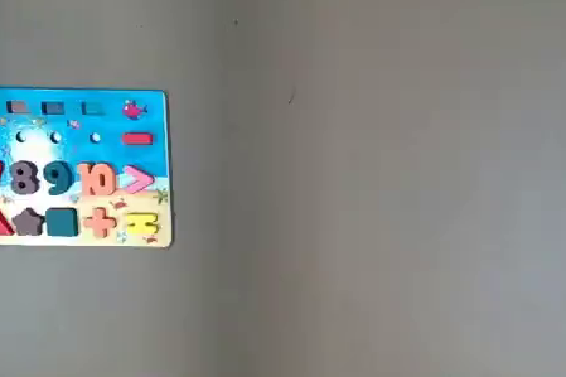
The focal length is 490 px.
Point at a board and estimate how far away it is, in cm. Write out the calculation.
Pixel: (66, 167)
Opposite edges: (52, 243), (55, 88)
Span in pixels = √((55 - 52)² + (243 - 88)²) = 155 px
True span ≈ 17.7 cm
Distance = focal length · true span / span in pixels = 490 · 17.7 / 155 = 56.0 cm
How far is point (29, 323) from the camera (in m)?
0.588
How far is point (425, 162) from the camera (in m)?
0.556
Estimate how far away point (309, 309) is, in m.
0.586
